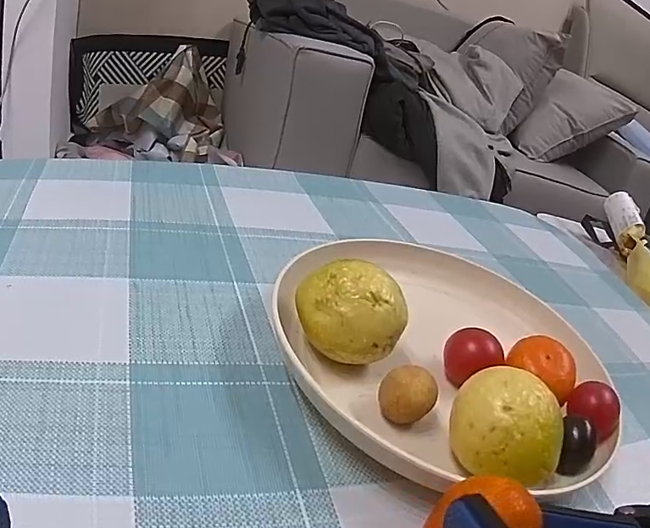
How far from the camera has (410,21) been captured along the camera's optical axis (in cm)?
172.2

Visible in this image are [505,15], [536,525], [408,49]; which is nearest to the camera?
[536,525]

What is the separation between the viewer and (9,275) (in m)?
0.253

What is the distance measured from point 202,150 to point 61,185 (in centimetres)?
115.2

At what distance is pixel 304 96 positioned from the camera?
1074 mm

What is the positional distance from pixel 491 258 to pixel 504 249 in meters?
0.043

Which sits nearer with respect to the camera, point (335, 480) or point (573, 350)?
point (335, 480)

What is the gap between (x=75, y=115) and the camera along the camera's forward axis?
5.100 feet

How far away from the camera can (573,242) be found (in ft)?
1.852

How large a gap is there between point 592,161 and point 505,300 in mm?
1667

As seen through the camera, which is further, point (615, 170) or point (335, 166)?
point (615, 170)

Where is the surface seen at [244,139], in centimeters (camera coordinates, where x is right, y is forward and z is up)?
(-21.2, 140.5, 34.7)

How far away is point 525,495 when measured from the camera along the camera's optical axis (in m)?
0.149

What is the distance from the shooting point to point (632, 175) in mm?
1552

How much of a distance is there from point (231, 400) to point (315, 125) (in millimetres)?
976

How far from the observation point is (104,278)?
272 millimetres

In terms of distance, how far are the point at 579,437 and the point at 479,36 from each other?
1.736 m

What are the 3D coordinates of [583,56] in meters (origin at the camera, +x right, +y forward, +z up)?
(1.181, 1.996, 0.946)

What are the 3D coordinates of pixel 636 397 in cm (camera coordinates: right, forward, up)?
(22.3, 31.0, -8.1)

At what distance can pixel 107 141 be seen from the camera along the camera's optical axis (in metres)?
1.534

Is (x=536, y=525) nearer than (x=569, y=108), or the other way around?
(x=536, y=525)

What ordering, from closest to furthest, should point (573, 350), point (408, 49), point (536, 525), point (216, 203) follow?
point (536, 525), point (573, 350), point (216, 203), point (408, 49)

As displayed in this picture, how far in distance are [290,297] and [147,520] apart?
0.136 meters
